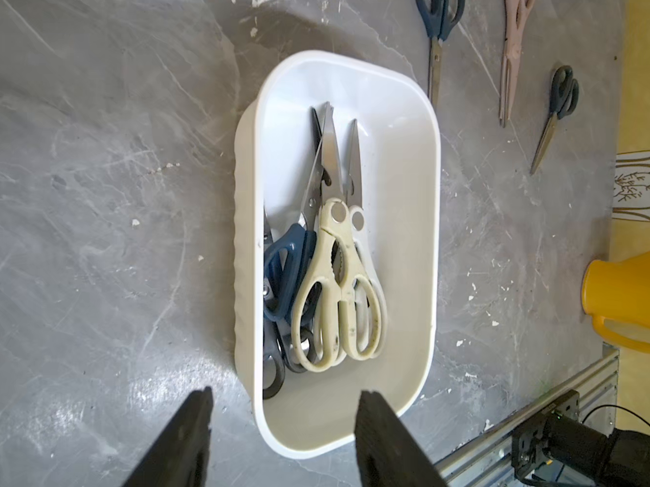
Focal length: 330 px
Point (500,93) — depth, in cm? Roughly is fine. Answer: About 44cm.
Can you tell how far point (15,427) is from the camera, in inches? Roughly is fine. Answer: The camera is 7in from point (15,427).
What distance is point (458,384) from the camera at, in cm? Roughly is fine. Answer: I'd say 44cm.
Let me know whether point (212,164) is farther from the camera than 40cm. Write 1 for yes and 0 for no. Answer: 0
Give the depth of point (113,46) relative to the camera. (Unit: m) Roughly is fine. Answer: About 0.18m.
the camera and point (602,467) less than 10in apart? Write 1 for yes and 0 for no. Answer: 0
